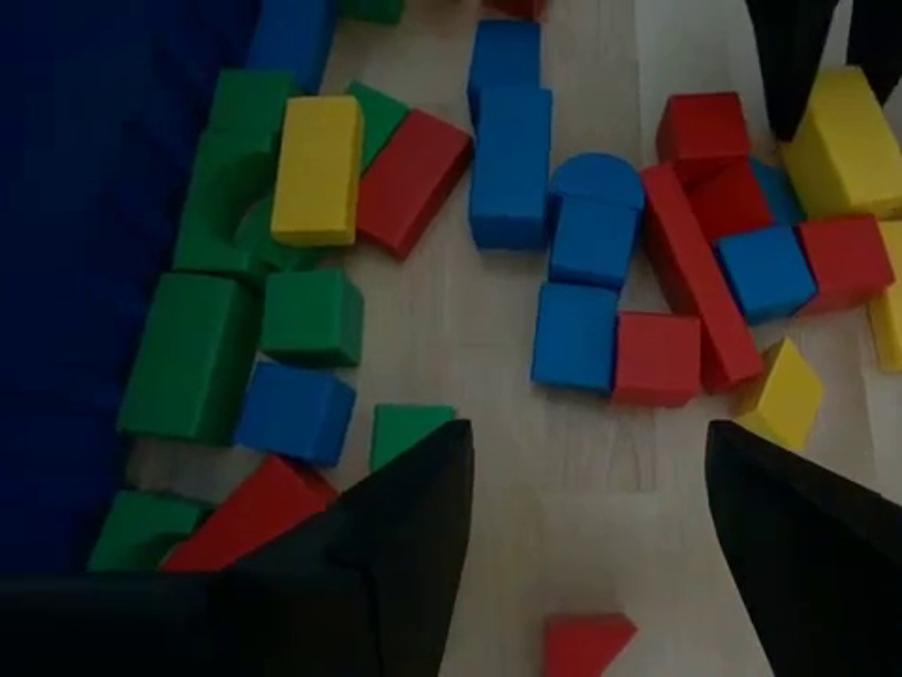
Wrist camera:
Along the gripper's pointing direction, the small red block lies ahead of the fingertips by 5 centimeters.
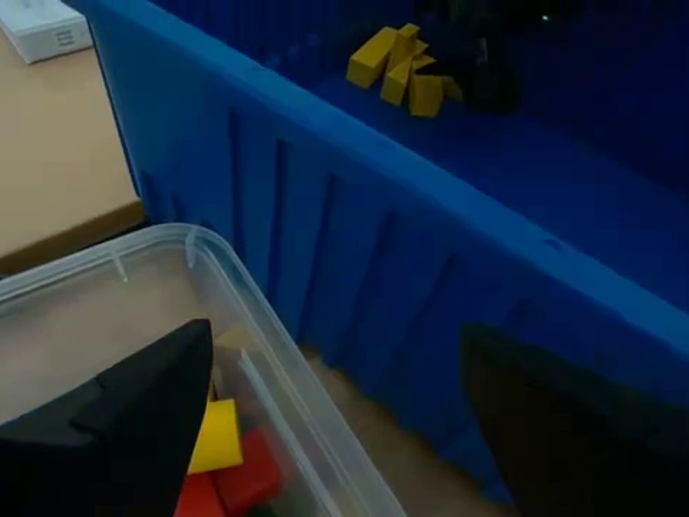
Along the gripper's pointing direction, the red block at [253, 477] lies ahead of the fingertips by 8 centimeters.
